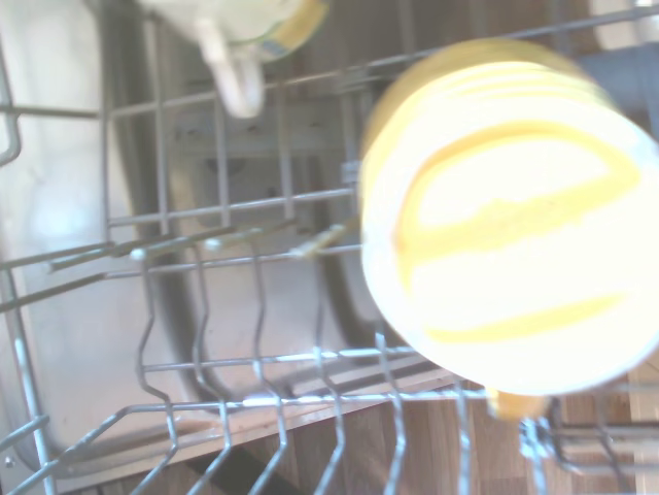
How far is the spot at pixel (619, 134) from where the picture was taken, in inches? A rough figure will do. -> roughly 6 inches
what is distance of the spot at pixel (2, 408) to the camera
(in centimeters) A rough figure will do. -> roughly 39 centimeters
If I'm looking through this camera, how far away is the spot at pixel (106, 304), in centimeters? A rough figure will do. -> roughly 38 centimeters
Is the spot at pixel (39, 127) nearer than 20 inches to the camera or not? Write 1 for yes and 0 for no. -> 1
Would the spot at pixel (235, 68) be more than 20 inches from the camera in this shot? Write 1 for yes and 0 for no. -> 0
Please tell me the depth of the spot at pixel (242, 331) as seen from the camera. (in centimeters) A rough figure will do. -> roughly 37 centimeters
